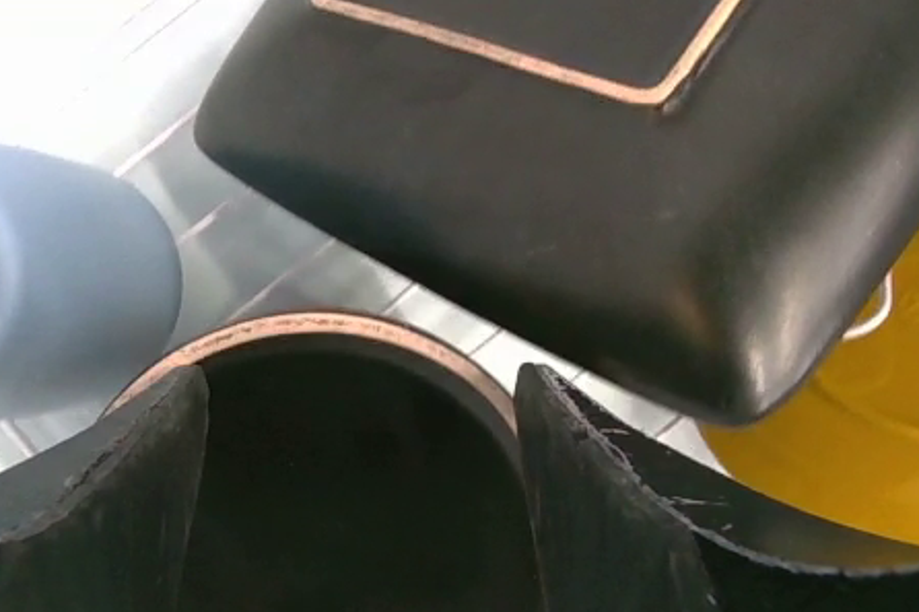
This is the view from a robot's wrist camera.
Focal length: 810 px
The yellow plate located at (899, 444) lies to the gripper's right.
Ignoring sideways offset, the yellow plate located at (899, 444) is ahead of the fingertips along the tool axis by 20 millimetres.
